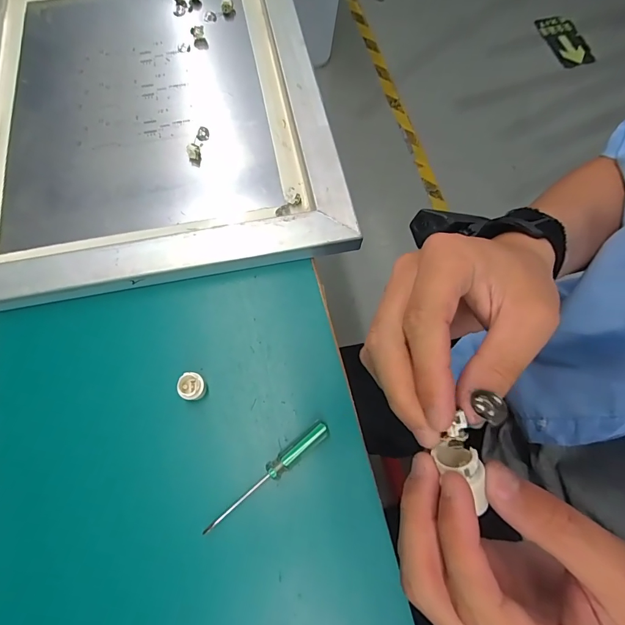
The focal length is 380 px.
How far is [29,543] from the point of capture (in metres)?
0.294

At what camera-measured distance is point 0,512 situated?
0.297 metres

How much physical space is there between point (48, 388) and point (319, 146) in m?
0.343

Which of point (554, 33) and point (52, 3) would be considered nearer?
point (52, 3)

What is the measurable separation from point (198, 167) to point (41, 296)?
204mm

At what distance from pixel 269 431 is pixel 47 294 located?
233 millimetres

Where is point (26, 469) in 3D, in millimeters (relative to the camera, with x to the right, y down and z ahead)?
(-238, 129, 309)

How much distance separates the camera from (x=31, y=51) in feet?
1.426

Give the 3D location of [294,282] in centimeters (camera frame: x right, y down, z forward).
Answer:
(-1.9, -3.0, 36.5)

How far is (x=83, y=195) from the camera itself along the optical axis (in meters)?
0.382

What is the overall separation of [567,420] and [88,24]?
0.704 metres

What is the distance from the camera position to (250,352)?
341 millimetres

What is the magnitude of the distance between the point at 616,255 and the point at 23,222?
0.531 metres

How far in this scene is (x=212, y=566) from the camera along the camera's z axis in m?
0.307

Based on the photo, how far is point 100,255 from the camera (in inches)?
13.15

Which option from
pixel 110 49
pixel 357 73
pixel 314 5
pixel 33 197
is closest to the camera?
pixel 33 197

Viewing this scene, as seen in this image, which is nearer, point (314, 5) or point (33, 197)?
point (33, 197)

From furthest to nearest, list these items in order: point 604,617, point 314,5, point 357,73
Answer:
1. point 357,73
2. point 314,5
3. point 604,617

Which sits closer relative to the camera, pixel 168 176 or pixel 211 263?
pixel 211 263

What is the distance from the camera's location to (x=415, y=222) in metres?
0.288

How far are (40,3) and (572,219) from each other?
2.287 ft

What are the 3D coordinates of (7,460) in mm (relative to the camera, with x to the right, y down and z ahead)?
(-254, 121, 307)

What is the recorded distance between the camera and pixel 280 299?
1.171ft
